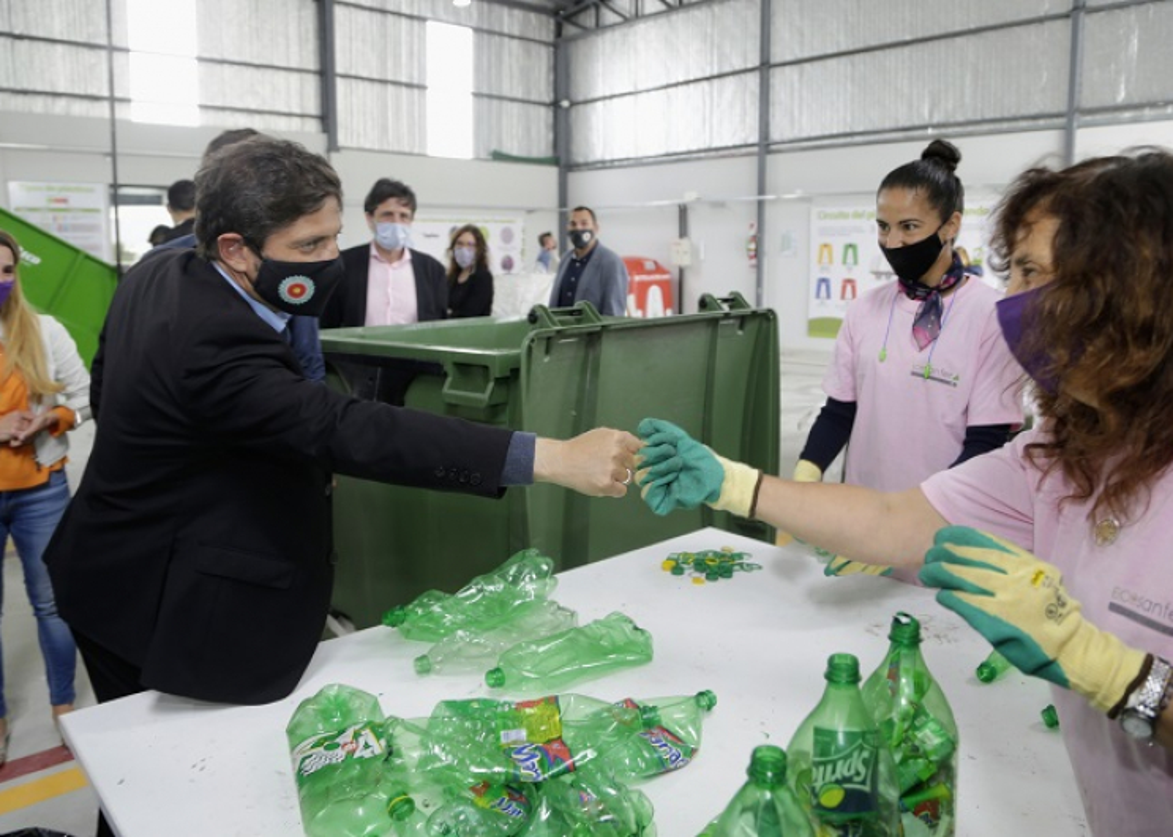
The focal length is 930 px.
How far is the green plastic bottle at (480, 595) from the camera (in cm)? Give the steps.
Edge pixels: (399, 633), (553, 568)
Physical size ~ 33.1 cm
Size in the image = sqrt((553 - 399)**2 + (633 - 568)**2) = 167 px
Depth = focal length * physical size / size in the image = 930 * 33.1 / 167 = 184.3 cm
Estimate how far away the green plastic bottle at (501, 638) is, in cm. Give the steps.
Edge pixels: (413, 670), (576, 615)
Physical size ~ 31.5 cm
Size in the image = sqrt((576 - 413)**2 + (670 - 615)**2) = 172 px
Depth = focal length * physical size / size in the image = 930 * 31.5 / 172 = 170.3 cm
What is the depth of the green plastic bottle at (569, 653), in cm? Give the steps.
Edge pixels: (485, 682), (649, 632)
Physical size ~ 30.1 cm
Size in the image = sqrt((649 - 485)**2 + (682 - 632)**2) = 171 px
Depth = focal length * physical size / size in the image = 930 * 30.1 / 171 = 163.7 cm
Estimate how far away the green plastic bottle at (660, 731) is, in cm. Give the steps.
Edge pixels: (606, 764), (715, 694)
Physical size ~ 18.8 cm
Size in the image = sqrt((715 - 606)**2 + (764 - 694)**2) = 130 px
Depth = focal length * physical size / size in the image = 930 * 18.8 / 130 = 134.5 cm
